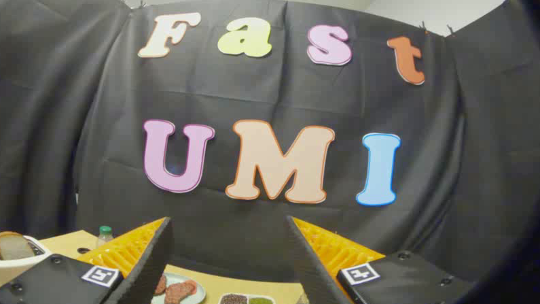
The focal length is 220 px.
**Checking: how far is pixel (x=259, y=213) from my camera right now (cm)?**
~77.5 cm

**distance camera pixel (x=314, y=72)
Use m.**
~0.816 m

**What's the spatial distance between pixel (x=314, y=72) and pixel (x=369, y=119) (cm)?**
~29.7 cm

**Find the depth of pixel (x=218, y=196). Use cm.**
~78.6 cm

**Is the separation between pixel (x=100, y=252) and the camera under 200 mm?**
Yes

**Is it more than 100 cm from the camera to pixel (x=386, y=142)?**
No

